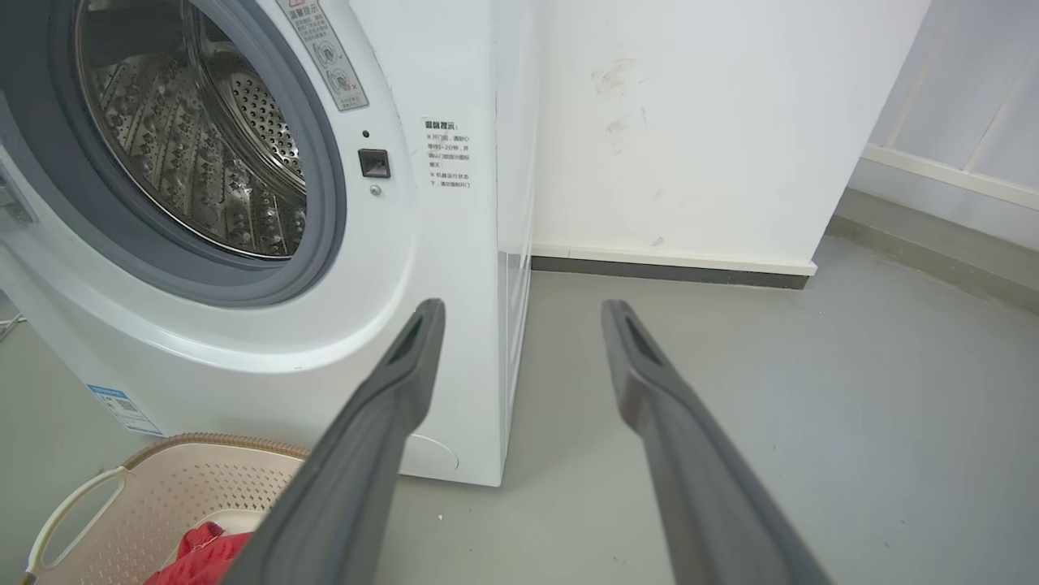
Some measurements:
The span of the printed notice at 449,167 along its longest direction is 5 cm.
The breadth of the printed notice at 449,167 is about 3 cm.
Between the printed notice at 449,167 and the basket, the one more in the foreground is the printed notice.
